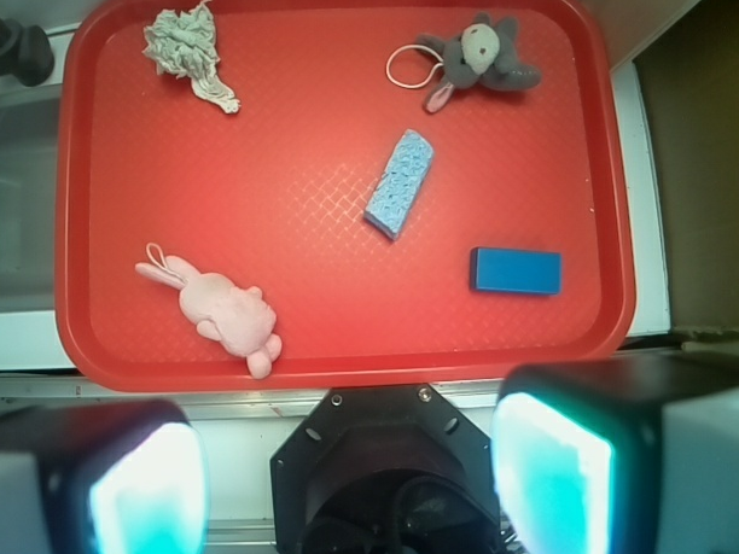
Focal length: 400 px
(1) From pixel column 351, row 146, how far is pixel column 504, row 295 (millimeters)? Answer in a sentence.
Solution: Taking depth into account, pixel column 351, row 146 and pixel column 504, row 295 are 151 mm apart.
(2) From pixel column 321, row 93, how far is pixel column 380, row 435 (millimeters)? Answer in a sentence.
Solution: Taking depth into account, pixel column 321, row 93 and pixel column 380, row 435 are 235 mm apart.
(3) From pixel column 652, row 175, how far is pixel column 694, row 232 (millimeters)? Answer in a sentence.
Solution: Taking depth into account, pixel column 652, row 175 and pixel column 694, row 232 are 56 mm apart.
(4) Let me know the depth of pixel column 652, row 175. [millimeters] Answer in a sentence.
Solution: Pixel column 652, row 175 lies at roughly 306 mm from the camera.
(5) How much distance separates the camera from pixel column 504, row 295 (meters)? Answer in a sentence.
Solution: The range from the camera to pixel column 504, row 295 is 0.285 m.
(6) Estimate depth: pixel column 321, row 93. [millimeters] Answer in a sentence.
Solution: Pixel column 321, row 93 lies at roughly 284 mm from the camera.
